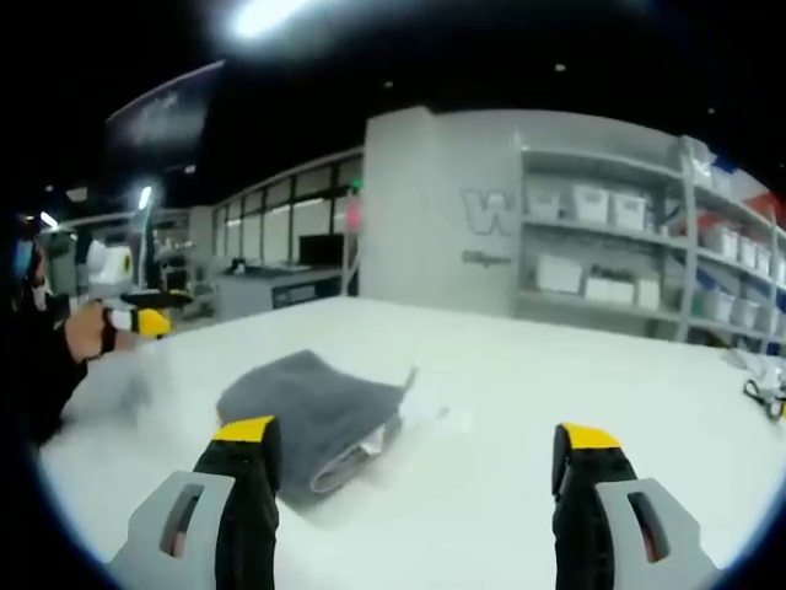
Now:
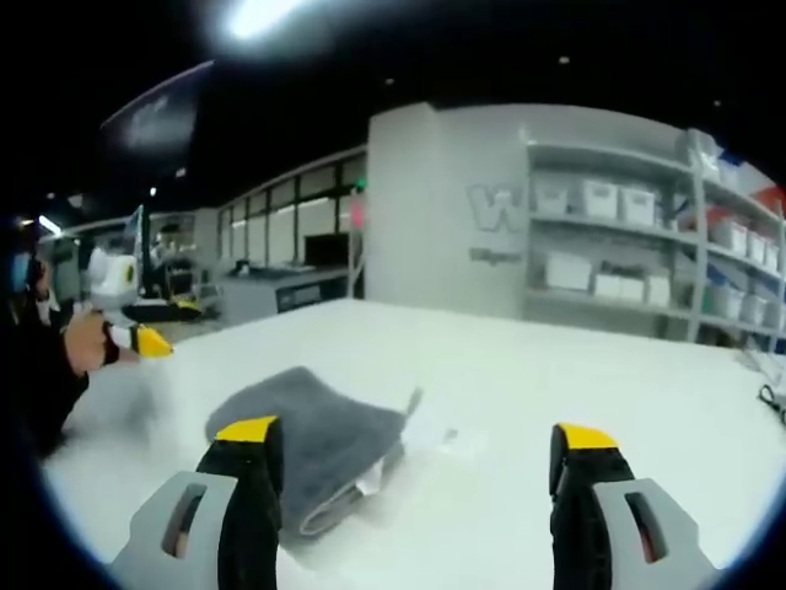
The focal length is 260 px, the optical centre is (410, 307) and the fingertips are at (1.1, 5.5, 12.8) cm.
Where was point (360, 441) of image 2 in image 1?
[362, 410]
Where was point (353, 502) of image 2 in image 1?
[356, 464]
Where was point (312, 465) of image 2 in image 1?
[321, 428]
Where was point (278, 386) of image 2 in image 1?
[285, 366]
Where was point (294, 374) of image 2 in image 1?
[299, 356]
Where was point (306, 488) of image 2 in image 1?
[315, 448]
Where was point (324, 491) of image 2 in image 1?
[333, 449]
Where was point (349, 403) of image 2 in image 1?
[350, 380]
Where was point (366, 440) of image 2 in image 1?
[367, 409]
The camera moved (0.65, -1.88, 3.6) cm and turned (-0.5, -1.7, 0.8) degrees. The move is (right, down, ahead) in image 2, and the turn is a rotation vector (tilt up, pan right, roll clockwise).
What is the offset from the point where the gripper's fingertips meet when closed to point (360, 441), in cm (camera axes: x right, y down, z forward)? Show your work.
Same point in image 1: (362, 410)
Lens distortion: too large to triangulate
Estimated depth ≈ 19.5 cm
Right of the camera ≈ -4.2 cm
Down from the camera ≈ 11.3 cm
Offset = (right, down, depth) − fingertips = (-4.2, 11.3, 19.5) − (1.1, 5.5, 12.8) = (-5.3, 5.8, 6.7) cm
Between the fingers? no
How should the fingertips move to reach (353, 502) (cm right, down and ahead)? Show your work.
Same point in image 1: (356, 464)
Lens distortion: too large to triangulate
Estimated depth ≈ 16.8 cm
Right of the camera ≈ -4.8 cm
Down from the camera ≈ 16.2 cm
Offset = (right, down, depth) − fingertips = (-4.8, 16.2, 16.8) − (1.1, 5.5, 12.8) = (-5.9, 10.7, 4.0) cm
Between the fingers? no
